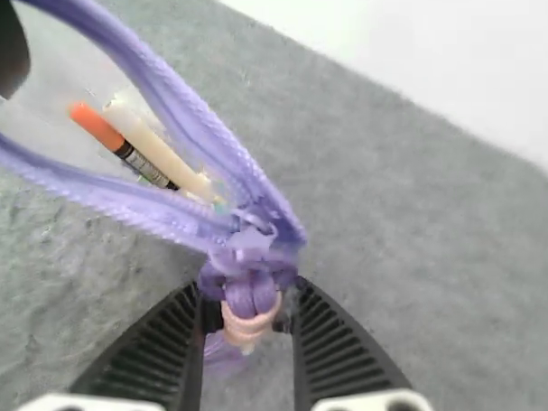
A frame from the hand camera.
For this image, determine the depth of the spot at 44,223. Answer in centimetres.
27.5 cm
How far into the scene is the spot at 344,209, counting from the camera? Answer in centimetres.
33.6 cm
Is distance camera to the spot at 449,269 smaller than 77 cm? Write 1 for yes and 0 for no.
1
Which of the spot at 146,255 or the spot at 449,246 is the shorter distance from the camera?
the spot at 146,255
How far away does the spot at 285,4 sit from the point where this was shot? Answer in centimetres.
44.4 cm
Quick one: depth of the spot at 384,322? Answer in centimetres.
28.8 cm
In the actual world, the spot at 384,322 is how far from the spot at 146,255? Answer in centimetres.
17.2 cm
